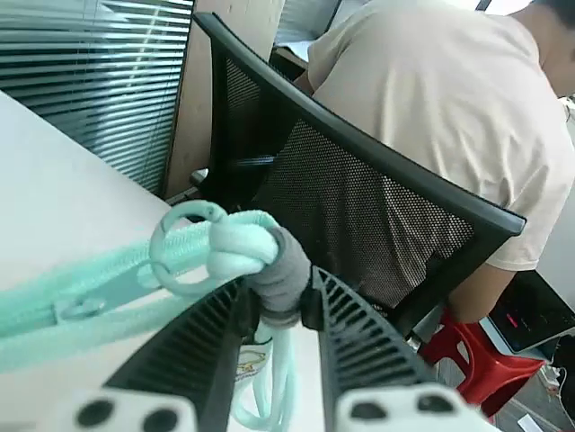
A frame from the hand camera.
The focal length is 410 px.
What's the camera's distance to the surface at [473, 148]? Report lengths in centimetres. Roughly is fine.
55 cm
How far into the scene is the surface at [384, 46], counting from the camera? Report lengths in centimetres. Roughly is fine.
59 cm
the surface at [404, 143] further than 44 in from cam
no
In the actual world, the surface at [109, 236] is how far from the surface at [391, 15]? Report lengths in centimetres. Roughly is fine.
49 cm
